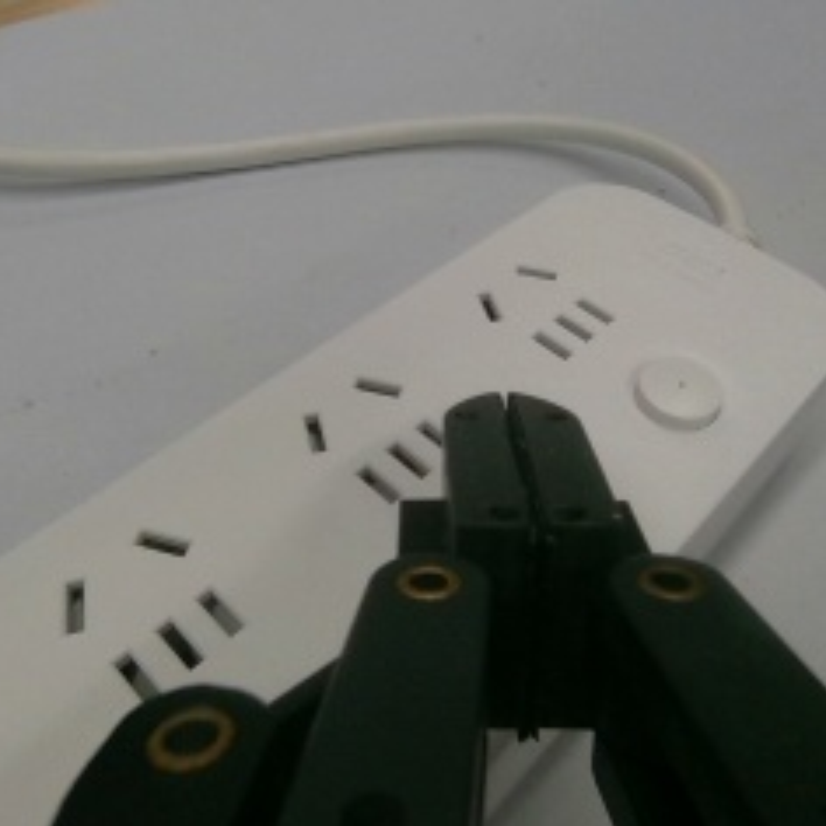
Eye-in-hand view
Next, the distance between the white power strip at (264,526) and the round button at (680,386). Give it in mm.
71 mm or so.
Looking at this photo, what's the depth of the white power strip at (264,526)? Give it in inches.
I'd say 4.3 in.
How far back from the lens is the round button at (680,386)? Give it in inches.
5.0 in.
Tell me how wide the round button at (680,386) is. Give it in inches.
My estimate is 0.6 in.
